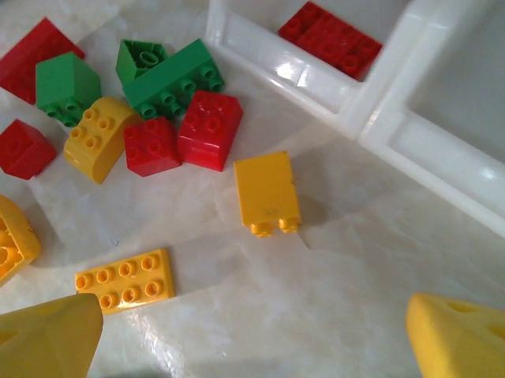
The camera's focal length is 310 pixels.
If the green block @ (x=67, y=83) drifted to the right in the image and the yellow lego @ (x=267, y=193) didn't move, would the two get closer horizontally? yes
Which horizontal direction in the camera image points from the yellow lego @ (x=267, y=193) toward the yellow brick @ (x=136, y=281): left or right? left
If you cropped rows off the bottom of the photo one at a time, which of the green block @ (x=67, y=83) or the yellow brick @ (x=136, y=281) would disappear first? the yellow brick
If the items were numbered upward starting from the bottom of the picture, which of the yellow brick @ (x=136, y=281) or the green block @ (x=67, y=83) gets the smaller number? the yellow brick
To hold on to the yellow brick @ (x=136, y=281) for as long as possible while panning, which way should the camera go, left or right? left
Which half of the frame is the worse place to drop a tool that must not touch the green block @ (x=67, y=83), right or left? left
